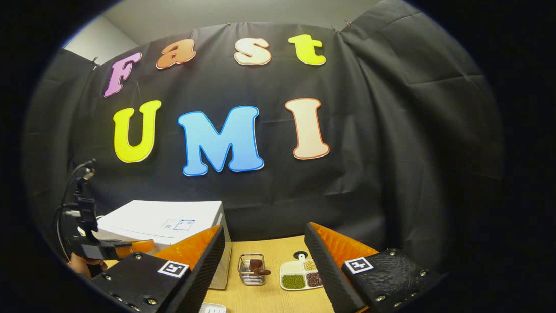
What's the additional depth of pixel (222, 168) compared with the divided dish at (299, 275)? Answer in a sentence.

In this image, pixel (222, 168) is behind the divided dish at (299, 275) by roughly 9.7 inches.

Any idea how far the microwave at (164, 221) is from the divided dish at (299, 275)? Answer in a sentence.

As the crow flies, the microwave at (164, 221) to the divided dish at (299, 275) is 17.5 inches.

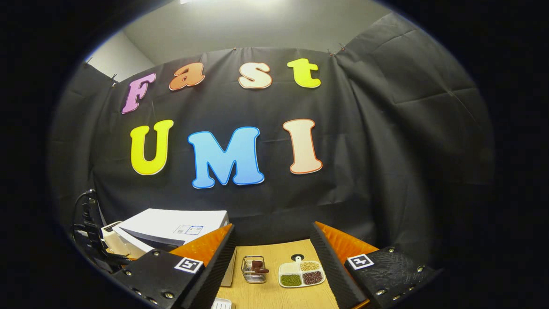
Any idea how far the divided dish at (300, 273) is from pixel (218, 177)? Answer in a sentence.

As the crow flies, the divided dish at (300, 273) to pixel (218, 177) is 22.6 inches.

